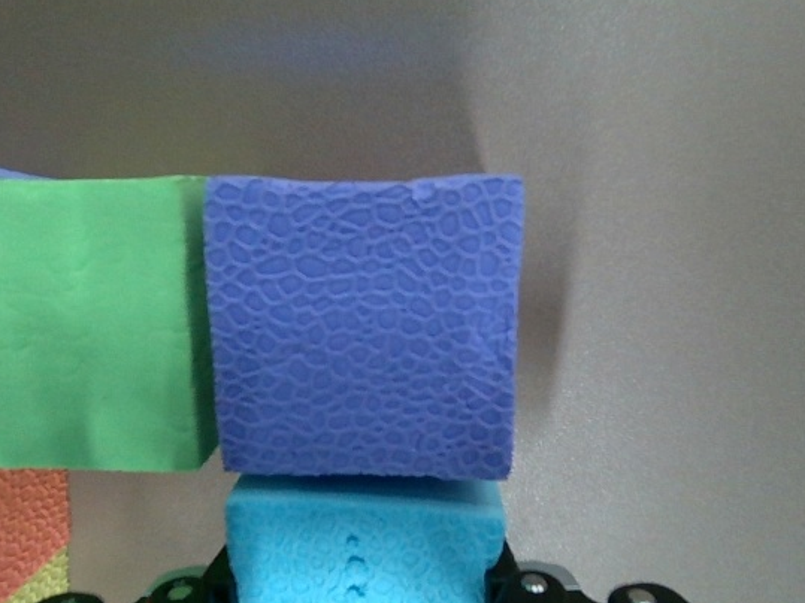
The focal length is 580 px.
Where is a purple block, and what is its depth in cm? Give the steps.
Pixel: (362, 299)
Opposite edges: (211, 326), (516, 326)
Span in the image = 516 − 211 = 305 px
Physical span ≈ 5.7 cm
Distance = focal length × physical span ÷ span in the image = 580 × 5.7 ÷ 305 = 10.8 cm
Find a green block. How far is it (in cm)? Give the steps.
Pixel: (69, 336)
Opposite edges: (72, 181), (72, 467)
Span in the image = 467 − 181 = 286 px
Physical span ≈ 5.6 cm
Distance = focal length × physical span ÷ span in the image = 580 × 5.6 ÷ 286 = 11.4 cm
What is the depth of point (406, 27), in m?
0.156
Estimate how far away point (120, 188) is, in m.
0.104
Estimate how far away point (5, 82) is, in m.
0.164
